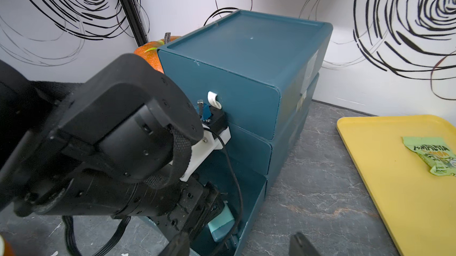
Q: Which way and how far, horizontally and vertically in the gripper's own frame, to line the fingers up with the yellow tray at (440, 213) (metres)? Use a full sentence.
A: It's 0.348 metres to the right and 0.156 metres down in the gripper's frame.
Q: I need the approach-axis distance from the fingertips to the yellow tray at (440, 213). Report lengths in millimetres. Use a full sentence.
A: Along the gripper's pointing direction, the yellow tray at (440, 213) lies ahead of the fingertips by 165 millimetres.
